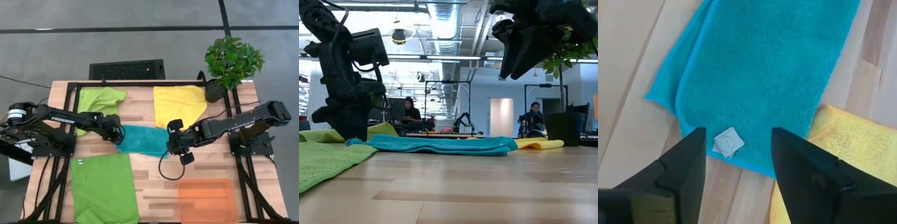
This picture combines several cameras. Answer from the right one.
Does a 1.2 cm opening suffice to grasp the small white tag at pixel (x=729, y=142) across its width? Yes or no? No.
